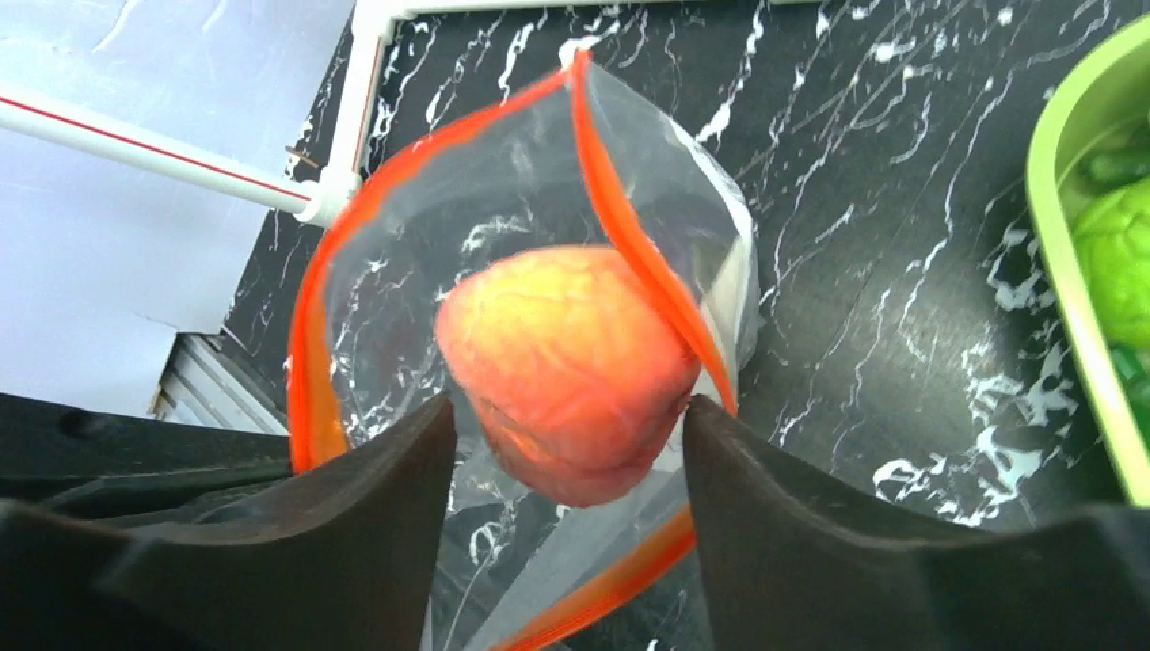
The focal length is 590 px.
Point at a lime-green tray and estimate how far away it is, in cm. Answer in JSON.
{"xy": [1096, 109], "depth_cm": 23.6}
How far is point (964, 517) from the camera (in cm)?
29.2
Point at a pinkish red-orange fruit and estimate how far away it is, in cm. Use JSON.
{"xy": [572, 366], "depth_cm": 12.4}
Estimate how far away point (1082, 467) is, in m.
0.273
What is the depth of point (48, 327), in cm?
50.9
